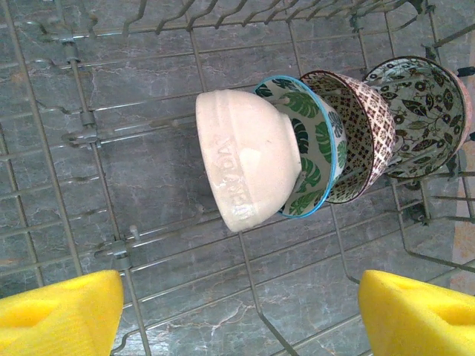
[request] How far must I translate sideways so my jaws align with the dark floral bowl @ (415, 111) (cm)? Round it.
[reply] Right by 19cm
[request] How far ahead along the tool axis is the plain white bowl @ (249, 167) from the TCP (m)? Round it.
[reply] 0.10m
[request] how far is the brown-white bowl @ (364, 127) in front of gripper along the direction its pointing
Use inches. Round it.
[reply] 6in
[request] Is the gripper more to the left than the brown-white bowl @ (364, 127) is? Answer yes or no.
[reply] Yes
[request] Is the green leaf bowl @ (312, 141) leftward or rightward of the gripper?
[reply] Right
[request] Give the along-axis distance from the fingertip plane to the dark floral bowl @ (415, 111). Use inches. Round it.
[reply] 10in
